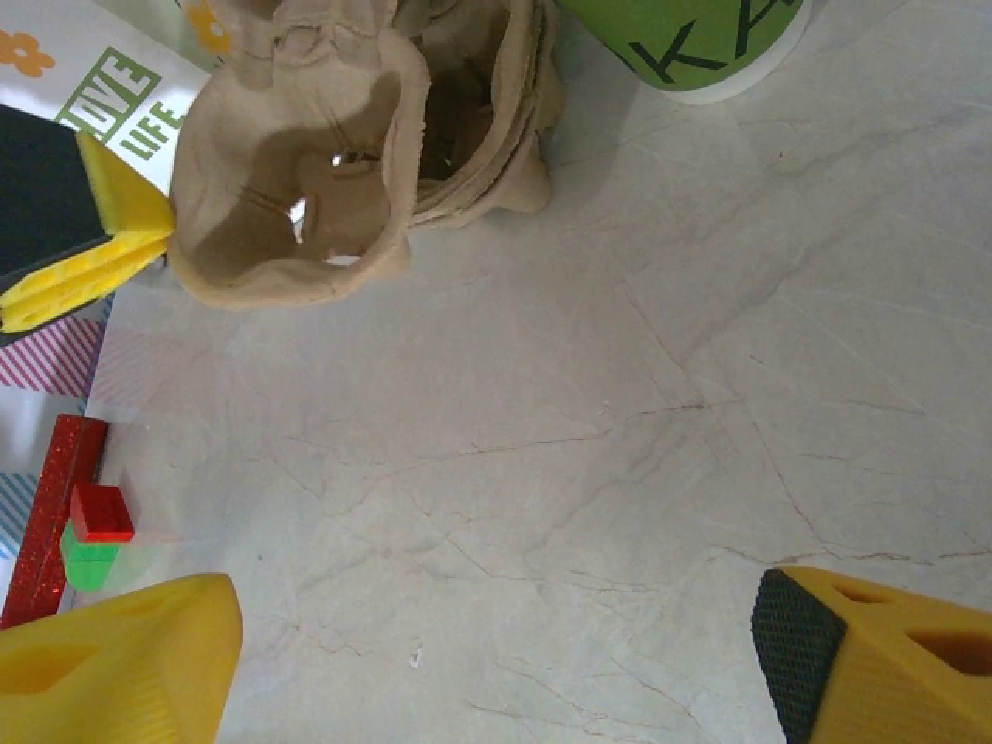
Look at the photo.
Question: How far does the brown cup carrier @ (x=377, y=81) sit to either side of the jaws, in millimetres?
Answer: Left by 42 millimetres

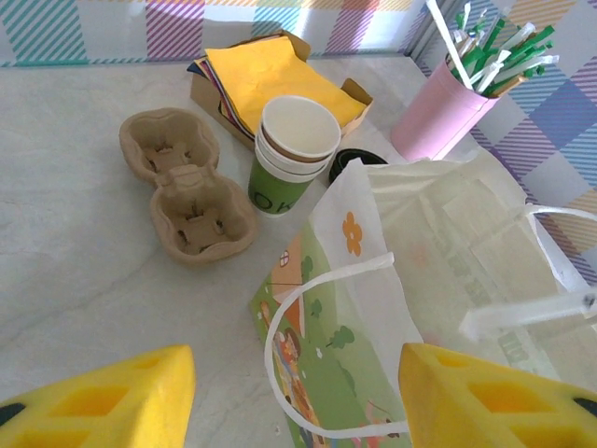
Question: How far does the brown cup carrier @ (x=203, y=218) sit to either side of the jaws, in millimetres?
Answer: Left by 108 millimetres

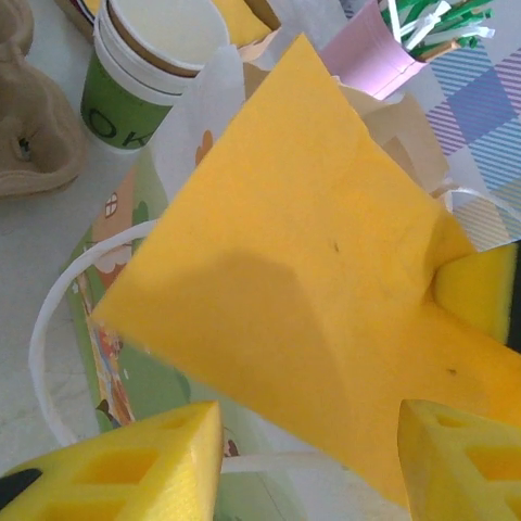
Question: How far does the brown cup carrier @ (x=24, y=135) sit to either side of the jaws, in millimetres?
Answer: Left by 219 millimetres

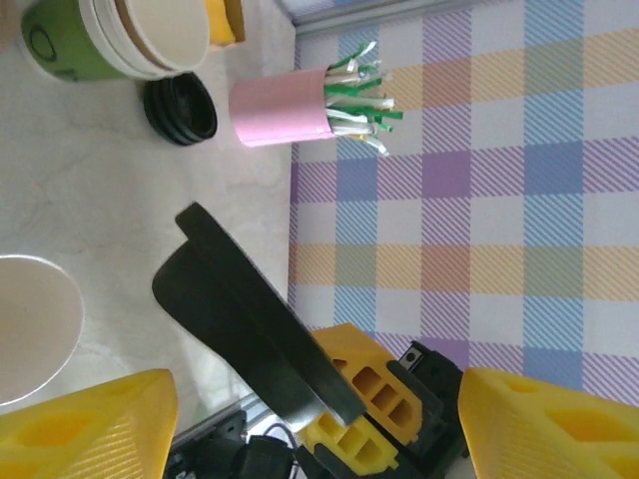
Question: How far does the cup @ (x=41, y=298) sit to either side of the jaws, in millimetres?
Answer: Left by 193 millimetres

